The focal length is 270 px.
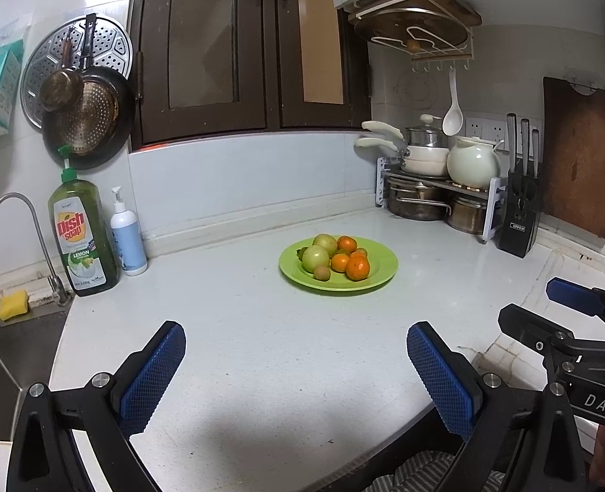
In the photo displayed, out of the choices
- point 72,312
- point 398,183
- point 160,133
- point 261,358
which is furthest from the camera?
point 398,183

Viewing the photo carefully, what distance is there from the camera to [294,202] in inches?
28.72

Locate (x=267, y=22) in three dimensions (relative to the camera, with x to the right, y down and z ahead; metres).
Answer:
(-0.096, -0.633, 0.561)

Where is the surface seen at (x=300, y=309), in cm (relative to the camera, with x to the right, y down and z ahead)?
(-0.3, 9.3, 38.7)

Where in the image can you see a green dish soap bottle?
(80,238)

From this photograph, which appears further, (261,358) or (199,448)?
(261,358)

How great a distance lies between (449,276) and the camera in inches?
17.63

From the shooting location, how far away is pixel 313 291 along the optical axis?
429 millimetres

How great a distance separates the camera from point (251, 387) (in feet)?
0.84

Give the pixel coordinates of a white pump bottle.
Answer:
[127,240]

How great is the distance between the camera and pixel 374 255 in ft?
1.68

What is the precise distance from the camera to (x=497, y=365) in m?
0.24

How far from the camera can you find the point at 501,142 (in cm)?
60.7

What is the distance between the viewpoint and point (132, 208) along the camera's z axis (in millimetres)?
513

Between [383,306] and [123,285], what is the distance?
48.2 centimetres

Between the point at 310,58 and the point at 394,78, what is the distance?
0.29 meters

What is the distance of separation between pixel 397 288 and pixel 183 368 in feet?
1.13

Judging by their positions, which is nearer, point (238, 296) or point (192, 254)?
point (238, 296)

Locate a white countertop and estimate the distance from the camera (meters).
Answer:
(256, 344), 0.320 meters

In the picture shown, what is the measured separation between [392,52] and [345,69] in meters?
0.18
